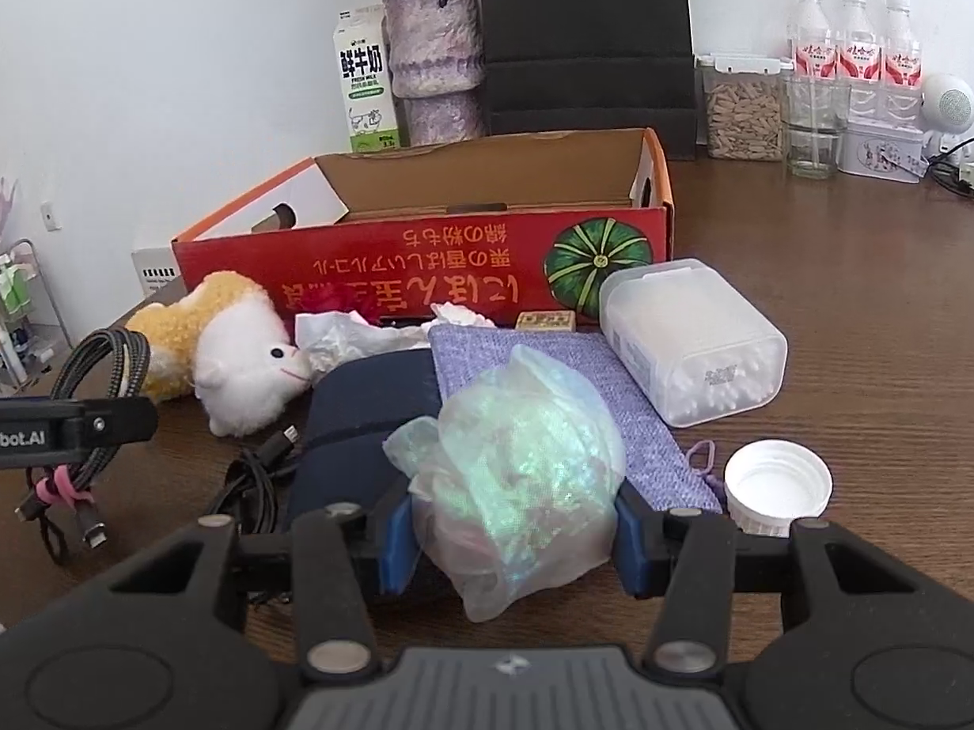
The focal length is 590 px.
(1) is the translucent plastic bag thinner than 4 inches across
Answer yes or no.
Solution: Yes.
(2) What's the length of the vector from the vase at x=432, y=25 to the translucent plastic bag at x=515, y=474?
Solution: 27.3 inches.
